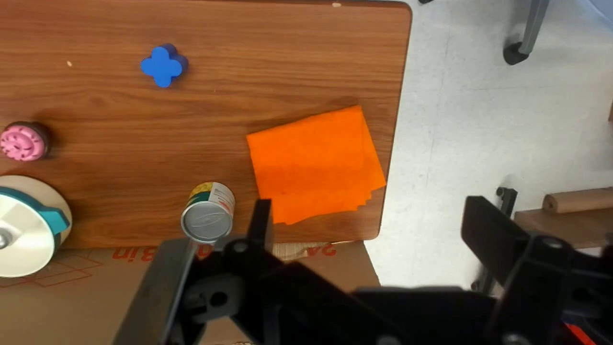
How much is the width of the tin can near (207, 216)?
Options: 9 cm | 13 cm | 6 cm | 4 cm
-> 6 cm
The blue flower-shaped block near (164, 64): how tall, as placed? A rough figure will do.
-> 4 cm
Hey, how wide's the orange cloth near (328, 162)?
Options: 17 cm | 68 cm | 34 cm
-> 17 cm
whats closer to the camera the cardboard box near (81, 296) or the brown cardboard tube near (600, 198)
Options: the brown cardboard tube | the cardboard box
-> the cardboard box
